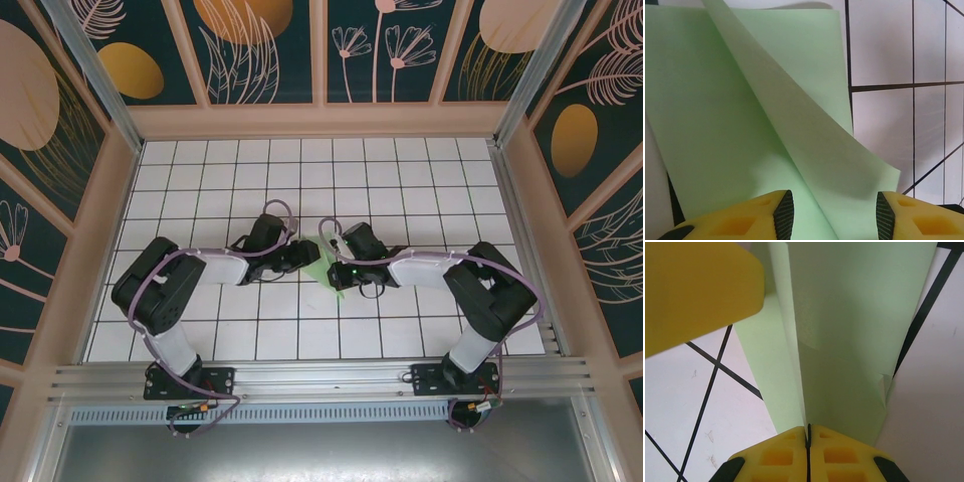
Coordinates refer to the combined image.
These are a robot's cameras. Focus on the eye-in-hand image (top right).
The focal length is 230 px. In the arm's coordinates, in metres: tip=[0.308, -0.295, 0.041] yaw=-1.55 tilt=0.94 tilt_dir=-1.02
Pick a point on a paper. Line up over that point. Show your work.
Paper: at (732, 121)
Spot straight below the gripper: (786, 184)
Offset right in the image ≈ -0.026 m
Offset up in the image ≈ 0.033 m
Image right, in the arm's axes = (cos(yaw), sin(yaw)) = (cos(-1.55), sin(-1.55)) = (0.021, -1.000)
Image up, in the arm's axes = (-sin(yaw), cos(yaw)) = (1.000, 0.021)
Move = offset right * image right + offset up * image up = -0.026 * (0.021, -1.000) + 0.033 * (1.000, 0.021) = (0.032, 0.027) m
New position = tip + move = (0.308, -0.295) + (0.032, 0.027) = (0.340, -0.268) m
Distance to move = sqrt(0.032^2 + 0.027^2) = 0.042 m
Already lined up (within 0.02 m)? 0.042 >= 0.02, so no
